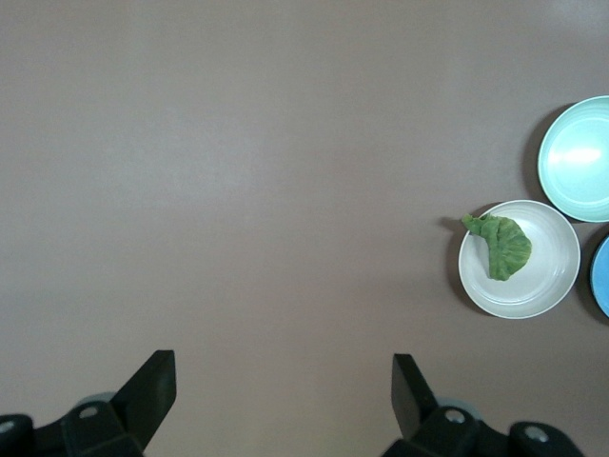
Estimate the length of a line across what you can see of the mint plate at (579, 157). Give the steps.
True span ≈ 17.7 cm
Edges: (573, 105), (573, 217)
Span in pixels = 217 - 105 = 112 px
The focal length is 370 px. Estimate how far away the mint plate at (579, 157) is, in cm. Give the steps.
Depth = focal length · true span / span in pixels = 370 · 17.7 / 112 = 58.5 cm
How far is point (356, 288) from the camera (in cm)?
63.8
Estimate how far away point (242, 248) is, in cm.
63.5
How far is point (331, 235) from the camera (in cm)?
62.9
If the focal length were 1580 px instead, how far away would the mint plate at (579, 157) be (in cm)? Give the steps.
Depth = focal length · true span / span in pixels = 1580 · 17.7 / 112 = 249.7 cm
